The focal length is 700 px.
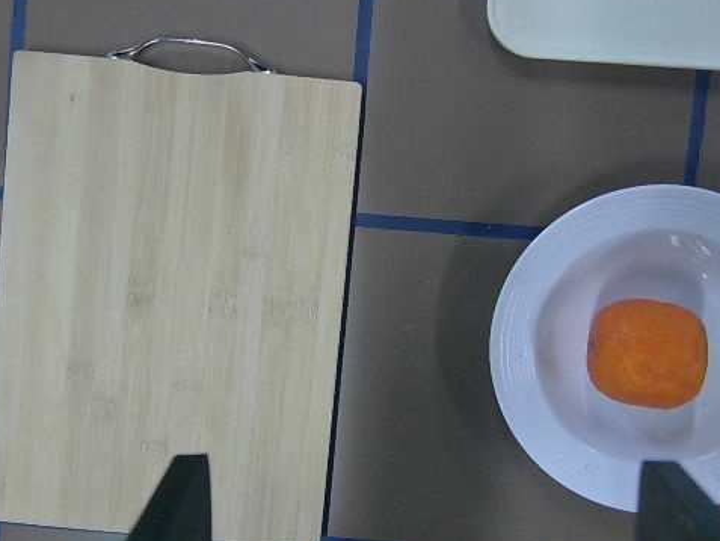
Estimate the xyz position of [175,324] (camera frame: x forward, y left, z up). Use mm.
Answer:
(492, 129, -38)

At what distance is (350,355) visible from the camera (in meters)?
0.51

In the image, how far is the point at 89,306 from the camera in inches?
19.29

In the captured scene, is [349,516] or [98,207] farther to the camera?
[349,516]

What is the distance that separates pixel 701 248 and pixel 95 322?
42.4 centimetres

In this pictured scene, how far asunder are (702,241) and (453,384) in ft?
0.65

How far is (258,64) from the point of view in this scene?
48.5cm

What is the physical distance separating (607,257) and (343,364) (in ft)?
0.65

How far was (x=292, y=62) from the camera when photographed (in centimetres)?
48.8

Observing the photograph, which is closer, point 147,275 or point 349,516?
point 147,275

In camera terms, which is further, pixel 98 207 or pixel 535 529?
pixel 535 529

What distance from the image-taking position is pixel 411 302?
507 mm

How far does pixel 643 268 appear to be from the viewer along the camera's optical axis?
0.49 meters

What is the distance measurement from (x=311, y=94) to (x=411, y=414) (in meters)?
0.24

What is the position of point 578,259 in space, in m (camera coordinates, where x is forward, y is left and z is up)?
(0.474, -0.147, 0.008)

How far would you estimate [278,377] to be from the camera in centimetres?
49.6

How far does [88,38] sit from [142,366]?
233 mm

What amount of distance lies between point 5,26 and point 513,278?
1.299 feet

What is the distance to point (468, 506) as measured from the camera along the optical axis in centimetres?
52.3

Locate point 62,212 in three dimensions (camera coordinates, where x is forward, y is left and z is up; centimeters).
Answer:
(48.3, 20.7, 4.0)

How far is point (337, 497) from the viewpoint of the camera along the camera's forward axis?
51.9 cm
